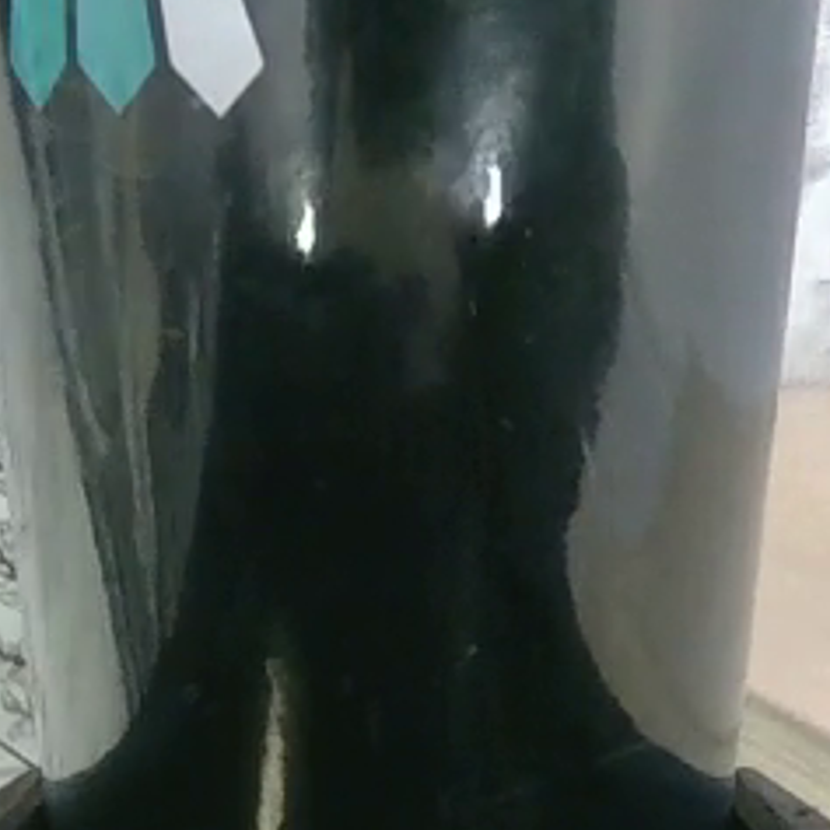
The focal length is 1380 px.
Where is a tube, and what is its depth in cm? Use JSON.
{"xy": [397, 138], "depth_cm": 8.4}
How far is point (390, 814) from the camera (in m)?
0.102
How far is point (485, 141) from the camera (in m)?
0.084
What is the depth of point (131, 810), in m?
0.108
